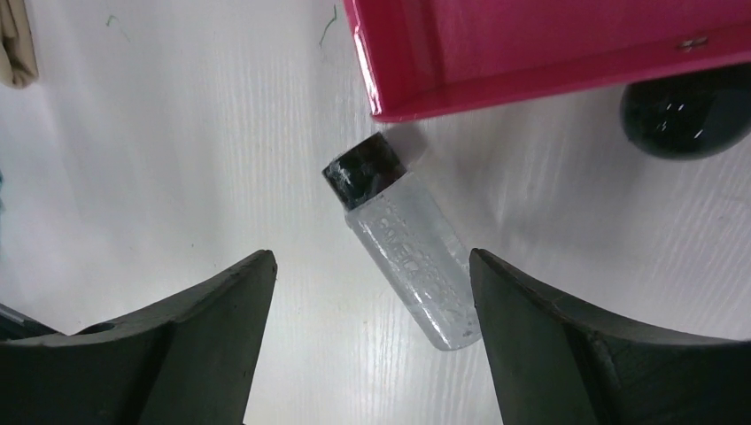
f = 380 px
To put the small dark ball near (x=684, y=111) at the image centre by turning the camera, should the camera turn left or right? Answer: Right.
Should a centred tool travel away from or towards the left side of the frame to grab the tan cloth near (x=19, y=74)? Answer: Towards.
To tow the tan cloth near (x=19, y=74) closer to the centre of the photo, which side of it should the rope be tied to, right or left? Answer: Right.
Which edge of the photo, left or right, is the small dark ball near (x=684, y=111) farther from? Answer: Left.
